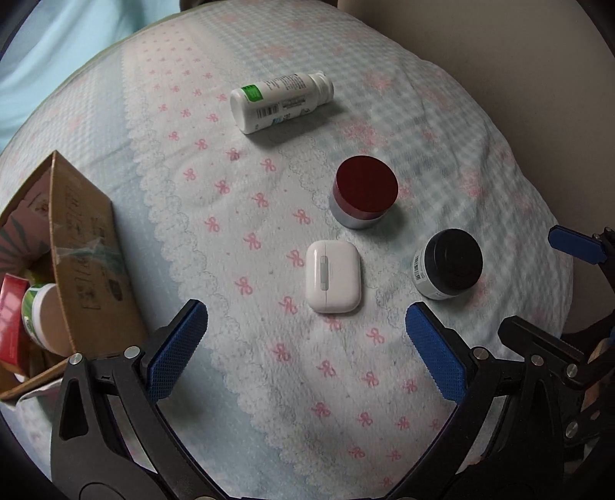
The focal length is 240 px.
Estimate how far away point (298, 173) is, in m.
0.220
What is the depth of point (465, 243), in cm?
16.0
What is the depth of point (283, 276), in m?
0.190
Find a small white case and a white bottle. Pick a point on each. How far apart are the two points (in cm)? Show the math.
Small white case: at (331, 262), depth ≈ 18.3 cm
White bottle: at (261, 105), depth ≈ 19.1 cm
Gap in the image plane ≈ 15.3 cm
Depth gap = 19.1 − 18.3 = 0.8 cm
Total distance = √(gap in the image plane² + depth gap²) = √(15.3² + 0.8²) = 15.3 cm
